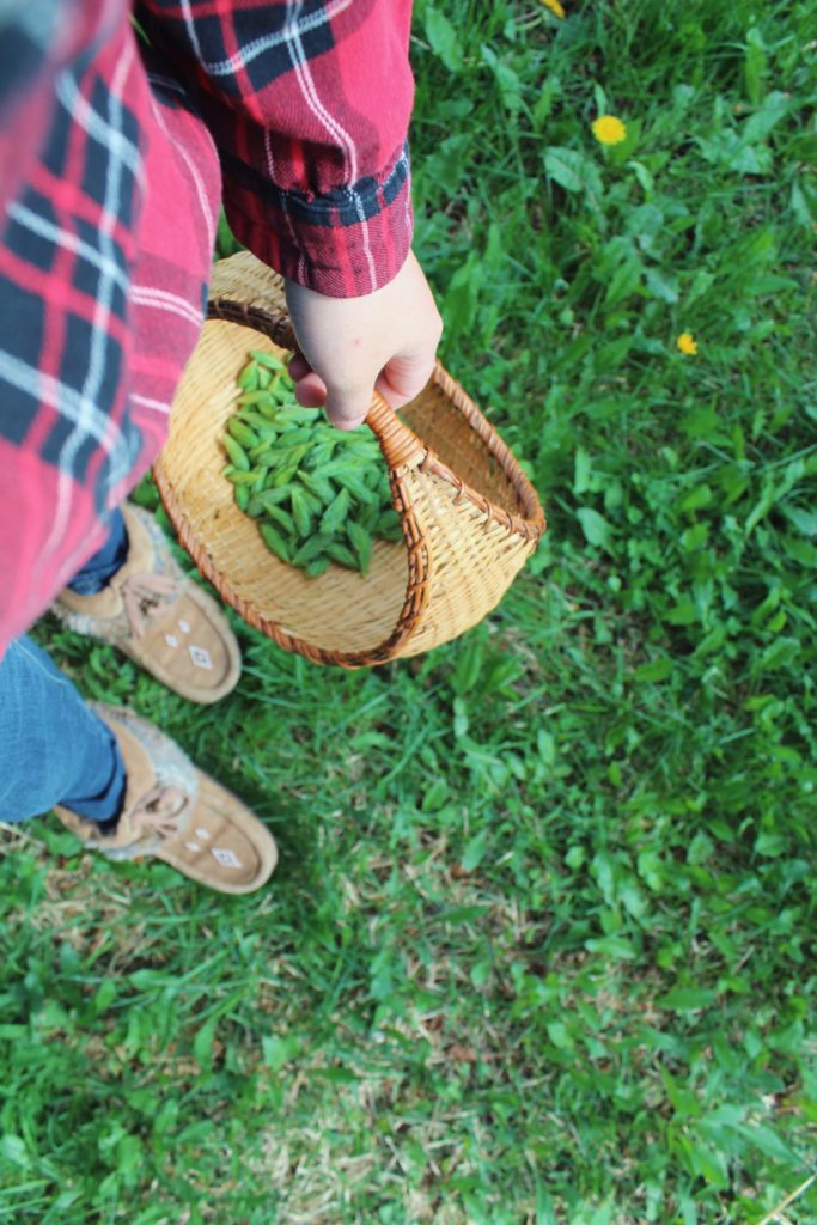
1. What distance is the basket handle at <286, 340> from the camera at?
102.8 centimeters
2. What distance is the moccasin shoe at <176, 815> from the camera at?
123.1 centimeters
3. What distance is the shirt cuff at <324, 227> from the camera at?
80.0 centimeters
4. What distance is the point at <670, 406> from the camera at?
137.4 centimeters
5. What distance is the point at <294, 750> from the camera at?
129.7 centimeters
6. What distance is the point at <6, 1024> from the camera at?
120.3 centimeters
